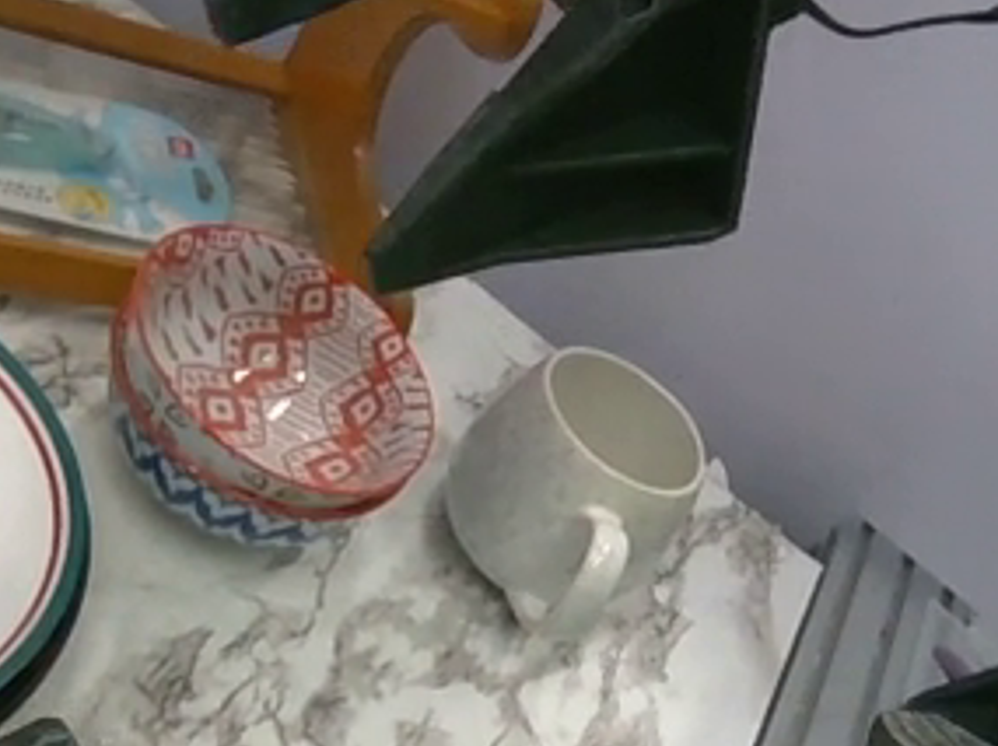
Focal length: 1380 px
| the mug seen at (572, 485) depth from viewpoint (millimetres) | 521 |
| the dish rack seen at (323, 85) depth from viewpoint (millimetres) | 656 |
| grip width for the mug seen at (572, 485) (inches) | 4.2 |
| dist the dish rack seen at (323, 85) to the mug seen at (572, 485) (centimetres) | 26.8 |
